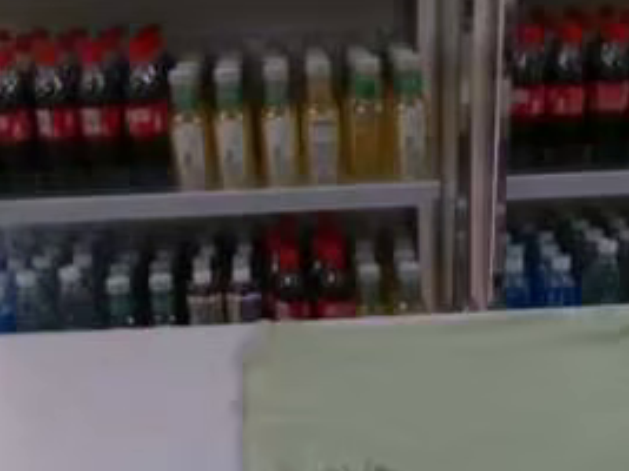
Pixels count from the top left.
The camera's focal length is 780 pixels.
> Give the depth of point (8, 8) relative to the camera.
4.9 ft
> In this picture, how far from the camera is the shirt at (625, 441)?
1.4 ft
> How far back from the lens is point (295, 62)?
4.2 ft
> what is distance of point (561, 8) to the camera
4.9 ft
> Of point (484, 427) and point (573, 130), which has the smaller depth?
point (484, 427)
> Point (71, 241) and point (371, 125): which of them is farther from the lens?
point (71, 241)
